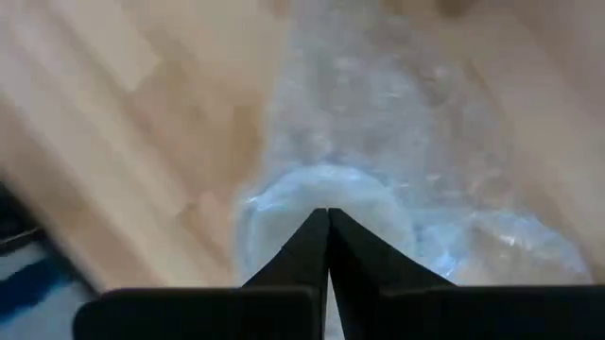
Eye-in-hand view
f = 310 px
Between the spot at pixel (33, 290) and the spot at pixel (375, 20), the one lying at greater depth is the spot at pixel (33, 290).
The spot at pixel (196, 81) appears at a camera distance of 23.5 centimetres.
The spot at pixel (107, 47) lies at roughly 23.8 centimetres from the camera.
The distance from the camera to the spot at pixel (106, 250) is 25.7 centimetres.
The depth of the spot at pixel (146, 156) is 24.5 centimetres.
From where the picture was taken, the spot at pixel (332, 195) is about 23.5 centimetres away.
